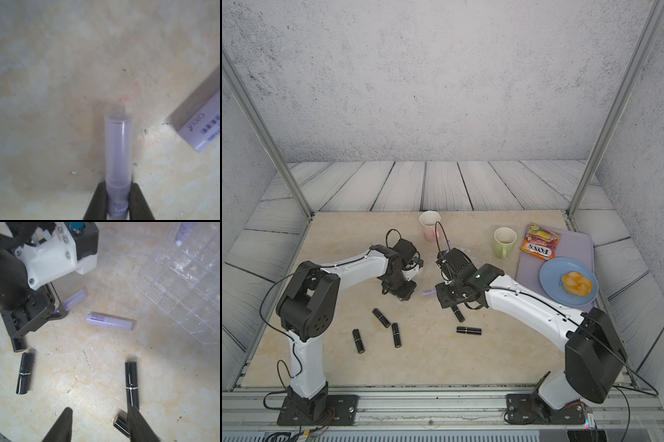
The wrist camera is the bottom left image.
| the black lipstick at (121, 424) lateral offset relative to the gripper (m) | right by 0.035 |
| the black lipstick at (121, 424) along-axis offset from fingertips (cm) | 6.1 |
